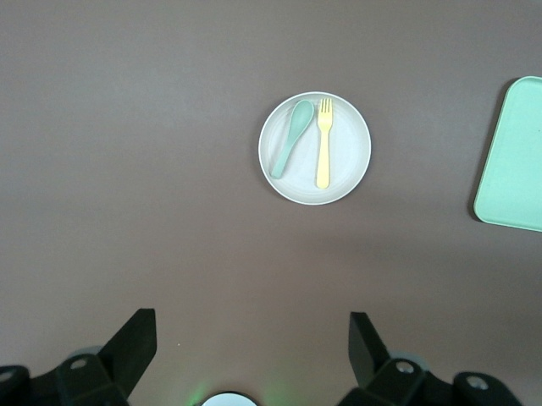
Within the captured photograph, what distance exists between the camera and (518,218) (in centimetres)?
61.5

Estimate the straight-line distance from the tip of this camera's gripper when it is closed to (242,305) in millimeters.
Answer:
527

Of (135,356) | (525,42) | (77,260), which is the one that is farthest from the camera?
(77,260)

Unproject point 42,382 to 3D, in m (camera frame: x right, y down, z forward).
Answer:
(-0.072, 0.055, 0.102)

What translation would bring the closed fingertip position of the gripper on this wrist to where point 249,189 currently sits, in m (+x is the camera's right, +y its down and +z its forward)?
(-0.036, -0.096, 0.461)

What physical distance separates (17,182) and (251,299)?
0.511 meters

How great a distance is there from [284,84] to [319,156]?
0.477 ft

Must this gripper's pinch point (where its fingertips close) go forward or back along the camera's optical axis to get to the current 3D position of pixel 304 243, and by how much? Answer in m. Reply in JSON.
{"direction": "forward", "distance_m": 0.478}

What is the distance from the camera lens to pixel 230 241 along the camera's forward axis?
644 millimetres

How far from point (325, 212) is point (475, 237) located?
0.970ft

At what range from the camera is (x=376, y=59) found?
1.889ft

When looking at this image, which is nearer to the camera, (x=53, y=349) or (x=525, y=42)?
(x=525, y=42)

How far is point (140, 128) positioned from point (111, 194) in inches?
5.47

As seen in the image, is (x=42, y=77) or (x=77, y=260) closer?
(x=42, y=77)

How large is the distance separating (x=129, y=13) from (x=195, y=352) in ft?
2.178

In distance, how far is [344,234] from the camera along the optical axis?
25.09 inches

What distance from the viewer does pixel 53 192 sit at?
632mm

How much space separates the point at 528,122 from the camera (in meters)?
0.579

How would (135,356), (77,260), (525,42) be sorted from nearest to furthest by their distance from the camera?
1. (135,356)
2. (525,42)
3. (77,260)

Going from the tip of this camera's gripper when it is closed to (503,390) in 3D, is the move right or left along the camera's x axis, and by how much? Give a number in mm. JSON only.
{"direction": "right", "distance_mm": 77}

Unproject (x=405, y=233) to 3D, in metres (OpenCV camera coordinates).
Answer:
(0.255, 0.053, 0.633)

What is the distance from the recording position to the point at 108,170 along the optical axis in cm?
62.2

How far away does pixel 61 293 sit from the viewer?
672mm

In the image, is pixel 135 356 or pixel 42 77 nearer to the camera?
pixel 135 356

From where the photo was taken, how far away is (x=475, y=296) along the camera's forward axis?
0.654 m

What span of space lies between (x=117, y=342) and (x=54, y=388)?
2.2 cm

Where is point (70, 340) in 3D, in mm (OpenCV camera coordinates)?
(-432, 285, 693)
